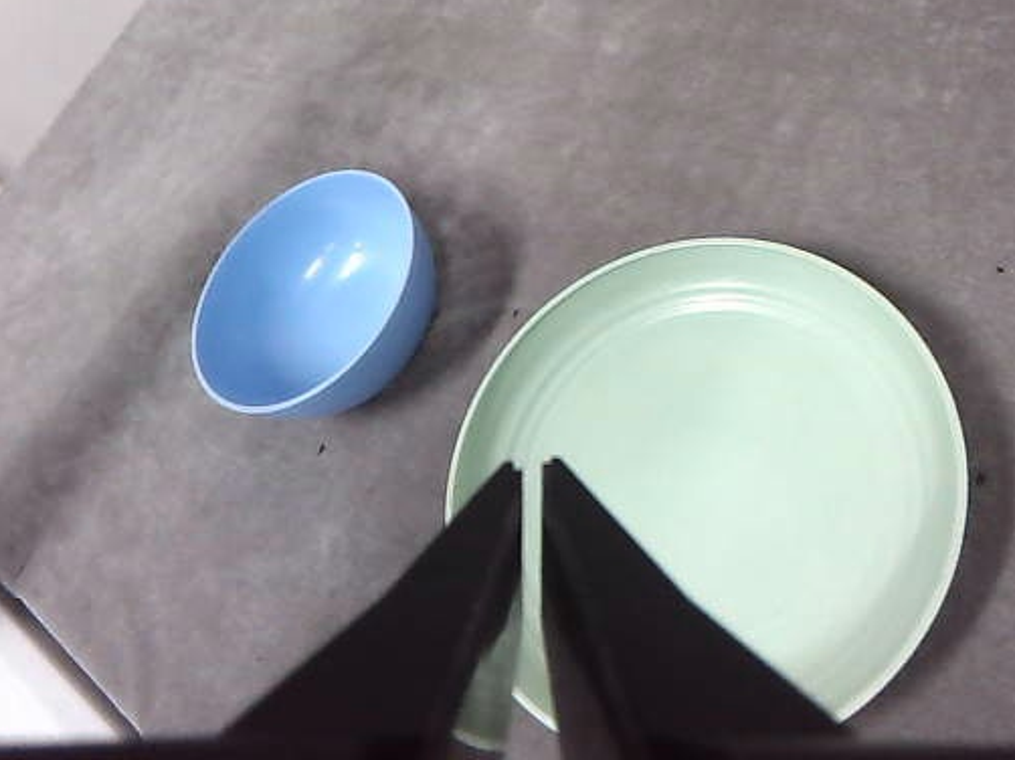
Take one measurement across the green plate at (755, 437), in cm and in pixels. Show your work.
Real span ≈ 19.7 cm
Opposite edges: (448, 491), (968, 469)
Span in pixels = √((968 - 448)² + (491 - 469)²) = 520 px
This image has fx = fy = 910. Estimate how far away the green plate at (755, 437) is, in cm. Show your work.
Distance from the camera = focal length × real span / span in pixels = 910 × 19.7 / 520 = 34.5 cm
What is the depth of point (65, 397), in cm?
58.8
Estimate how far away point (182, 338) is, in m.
0.56
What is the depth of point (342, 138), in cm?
58.8
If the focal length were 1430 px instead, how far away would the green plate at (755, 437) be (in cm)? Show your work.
Distance from the camera = focal length × real span / span in pixels = 1430 × 19.7 / 520 = 54.2 cm
